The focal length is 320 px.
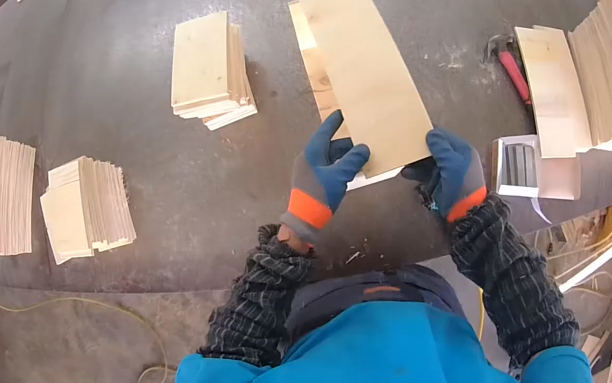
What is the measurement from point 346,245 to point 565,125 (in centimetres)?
61.5

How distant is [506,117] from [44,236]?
1.366m

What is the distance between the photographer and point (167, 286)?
2.359 feet

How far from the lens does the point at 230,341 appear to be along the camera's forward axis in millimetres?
388

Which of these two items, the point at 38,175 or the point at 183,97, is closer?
the point at 183,97

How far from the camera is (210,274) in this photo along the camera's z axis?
2.359 ft

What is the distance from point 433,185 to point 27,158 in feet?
3.791

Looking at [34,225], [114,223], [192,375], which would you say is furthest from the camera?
[34,225]

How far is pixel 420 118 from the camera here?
42.4cm

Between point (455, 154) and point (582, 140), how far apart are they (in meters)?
0.547

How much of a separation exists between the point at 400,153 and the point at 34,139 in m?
1.131

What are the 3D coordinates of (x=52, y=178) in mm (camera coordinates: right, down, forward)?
(-567, -17, 556)

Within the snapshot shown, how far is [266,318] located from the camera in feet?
1.305

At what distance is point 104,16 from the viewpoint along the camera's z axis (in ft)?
2.684

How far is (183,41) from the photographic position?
0.558 m

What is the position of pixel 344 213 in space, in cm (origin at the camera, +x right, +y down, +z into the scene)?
(7.9, 4.5, 66.7)

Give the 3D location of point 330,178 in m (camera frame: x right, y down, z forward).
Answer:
(0.030, -0.016, 0.402)

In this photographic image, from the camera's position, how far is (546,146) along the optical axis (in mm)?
588

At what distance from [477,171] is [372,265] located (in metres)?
0.355

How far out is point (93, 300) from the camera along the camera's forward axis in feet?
5.213

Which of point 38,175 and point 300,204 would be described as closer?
point 300,204

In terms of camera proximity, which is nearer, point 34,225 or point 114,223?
point 114,223

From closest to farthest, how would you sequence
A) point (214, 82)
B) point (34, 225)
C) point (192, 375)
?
point (192, 375), point (214, 82), point (34, 225)
